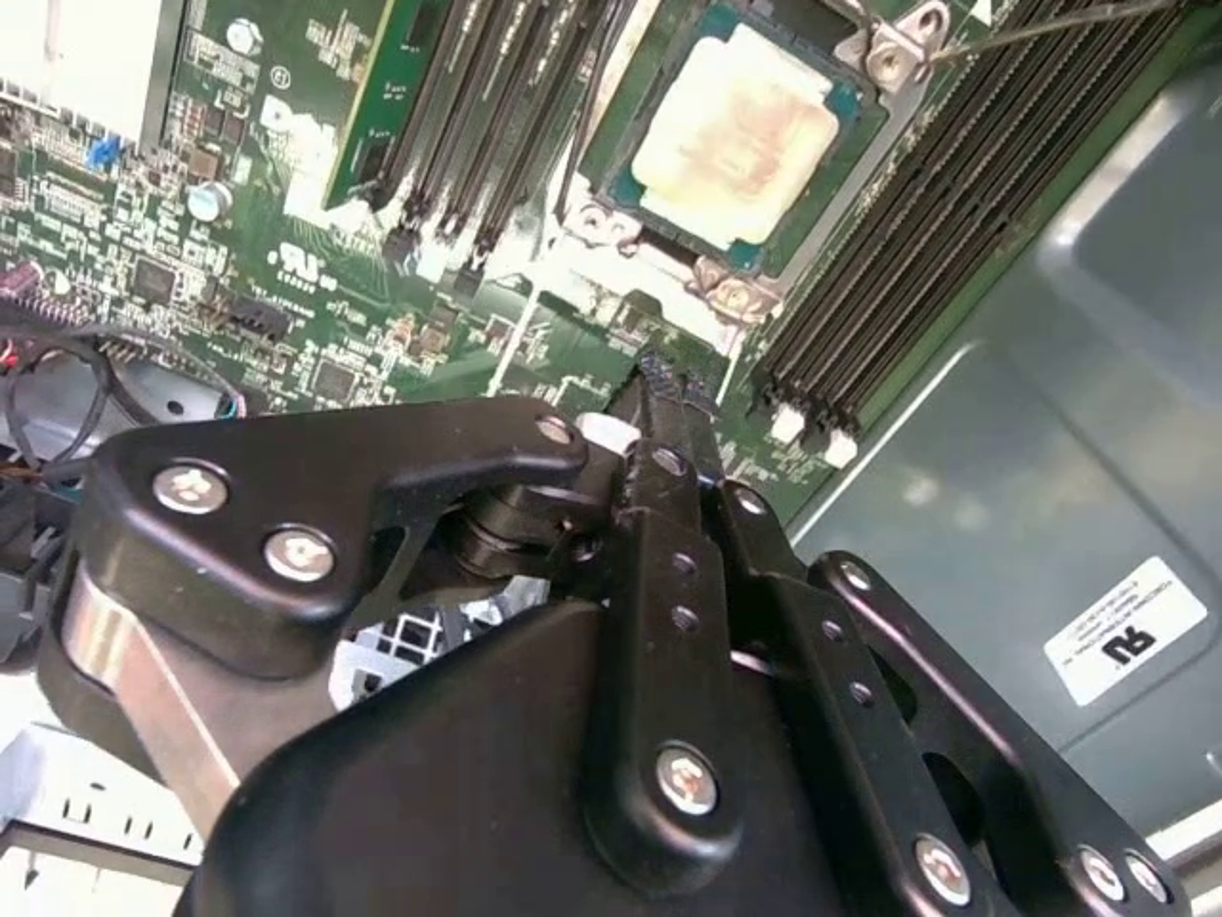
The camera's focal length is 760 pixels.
how wide is the cpu at (736,142), more than 1 inch?
Yes.
